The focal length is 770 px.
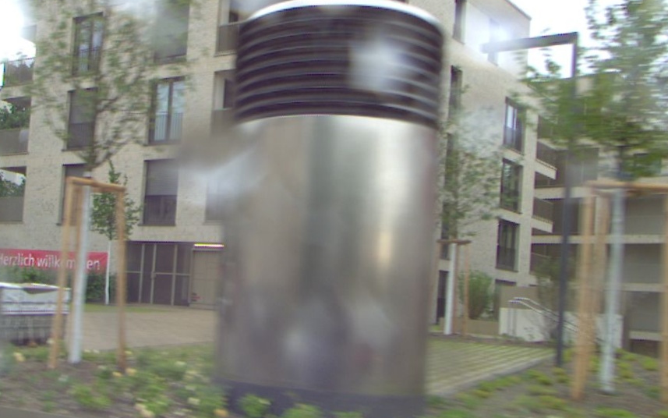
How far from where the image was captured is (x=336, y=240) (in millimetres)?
5786

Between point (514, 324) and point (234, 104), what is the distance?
51.1 ft

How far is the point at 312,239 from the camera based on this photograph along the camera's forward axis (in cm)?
578

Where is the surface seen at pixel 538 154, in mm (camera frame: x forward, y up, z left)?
(43717, 2601, -10439)

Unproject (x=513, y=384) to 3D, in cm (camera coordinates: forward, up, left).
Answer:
(908, -192, -198)

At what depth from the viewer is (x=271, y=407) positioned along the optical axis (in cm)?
563

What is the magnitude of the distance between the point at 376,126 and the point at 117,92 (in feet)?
9.87

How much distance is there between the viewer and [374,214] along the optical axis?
19.1 feet

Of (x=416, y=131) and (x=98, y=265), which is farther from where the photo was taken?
(x=98, y=265)

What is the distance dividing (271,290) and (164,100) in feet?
9.54

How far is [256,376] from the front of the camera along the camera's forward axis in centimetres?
560

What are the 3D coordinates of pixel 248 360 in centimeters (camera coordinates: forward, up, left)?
(573, -110, 64)

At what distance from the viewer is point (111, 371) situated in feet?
22.6

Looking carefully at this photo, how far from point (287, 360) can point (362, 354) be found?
0.55 metres

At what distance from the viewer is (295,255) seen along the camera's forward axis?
18.9ft

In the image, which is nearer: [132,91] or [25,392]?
[25,392]

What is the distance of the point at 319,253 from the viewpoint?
5.78 metres

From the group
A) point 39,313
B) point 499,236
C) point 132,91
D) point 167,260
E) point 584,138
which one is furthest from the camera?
point 499,236

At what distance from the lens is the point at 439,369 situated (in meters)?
10.2

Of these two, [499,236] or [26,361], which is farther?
[499,236]

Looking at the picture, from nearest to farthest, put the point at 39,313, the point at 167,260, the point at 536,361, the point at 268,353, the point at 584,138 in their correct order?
the point at 268,353 → the point at 584,138 → the point at 39,313 → the point at 536,361 → the point at 167,260

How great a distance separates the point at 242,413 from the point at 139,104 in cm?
317

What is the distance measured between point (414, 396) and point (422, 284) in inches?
32.9
